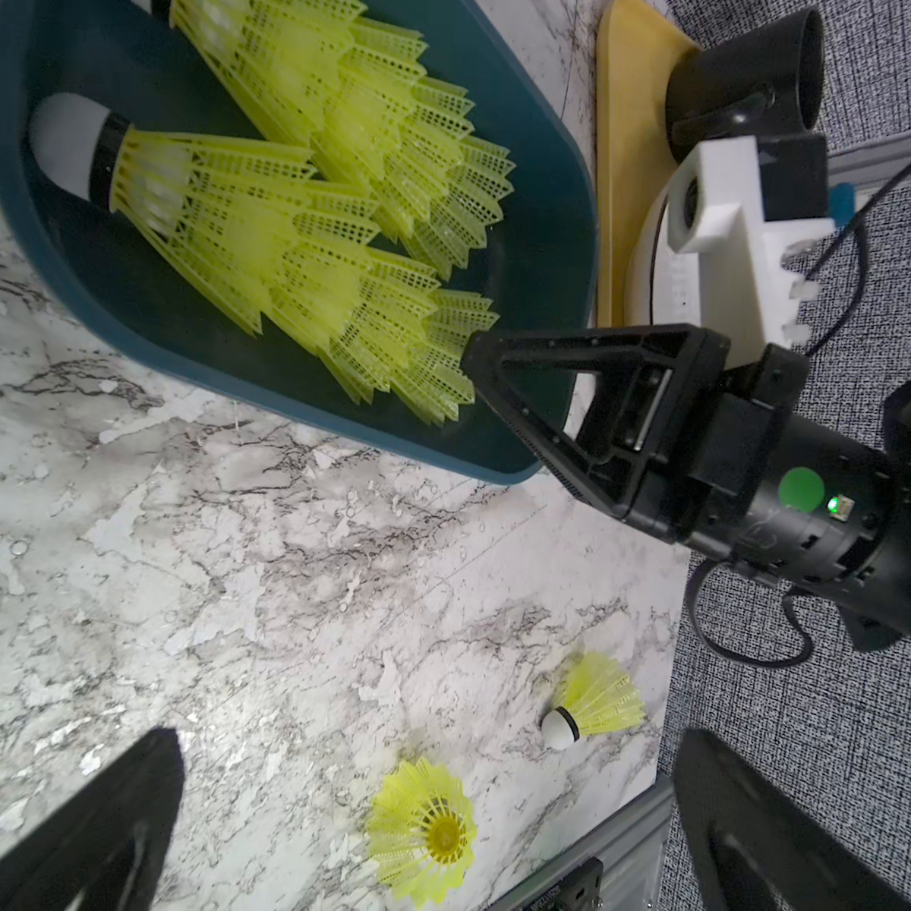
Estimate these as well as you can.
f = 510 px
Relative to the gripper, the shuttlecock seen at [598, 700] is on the right.
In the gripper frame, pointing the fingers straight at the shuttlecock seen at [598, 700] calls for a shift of 0.14 meters to the right and 0.25 meters down.
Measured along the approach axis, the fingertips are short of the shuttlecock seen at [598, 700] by 0.22 meters.
